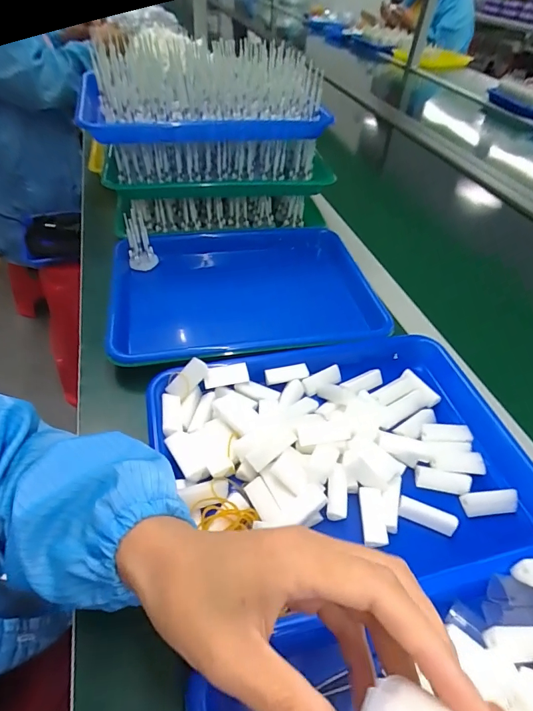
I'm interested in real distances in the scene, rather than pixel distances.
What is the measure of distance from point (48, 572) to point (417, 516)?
10.88 inches

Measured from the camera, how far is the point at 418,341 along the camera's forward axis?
0.47 metres

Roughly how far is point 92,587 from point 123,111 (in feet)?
1.63

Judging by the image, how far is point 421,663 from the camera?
0.15 m

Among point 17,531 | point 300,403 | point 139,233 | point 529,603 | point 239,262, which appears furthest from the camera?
point 239,262

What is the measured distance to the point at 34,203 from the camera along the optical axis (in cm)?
114.5

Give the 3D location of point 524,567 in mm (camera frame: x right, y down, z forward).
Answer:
(183, 150, 285)

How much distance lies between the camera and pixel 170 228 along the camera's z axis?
609 mm

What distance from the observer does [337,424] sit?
14.48 inches

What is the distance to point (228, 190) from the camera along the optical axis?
0.55 metres

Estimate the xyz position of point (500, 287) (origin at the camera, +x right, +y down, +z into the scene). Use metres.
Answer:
(1.004, -0.292, 1.726)

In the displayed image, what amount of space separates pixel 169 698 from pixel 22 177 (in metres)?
1.25

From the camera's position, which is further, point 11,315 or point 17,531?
point 11,315

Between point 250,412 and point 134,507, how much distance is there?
17.1 centimetres

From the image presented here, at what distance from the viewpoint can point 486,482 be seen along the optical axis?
0.36 meters

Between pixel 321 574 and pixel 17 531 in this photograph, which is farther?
pixel 17 531

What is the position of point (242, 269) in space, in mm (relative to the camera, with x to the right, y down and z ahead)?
(-39, -138, 644)

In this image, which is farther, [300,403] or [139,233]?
[139,233]

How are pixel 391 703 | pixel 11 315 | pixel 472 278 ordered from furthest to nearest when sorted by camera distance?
pixel 11 315
pixel 472 278
pixel 391 703

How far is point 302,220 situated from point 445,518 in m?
0.48

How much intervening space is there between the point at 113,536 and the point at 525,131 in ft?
5.48

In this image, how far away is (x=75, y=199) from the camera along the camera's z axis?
1162 mm

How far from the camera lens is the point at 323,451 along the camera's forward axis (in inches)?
13.93
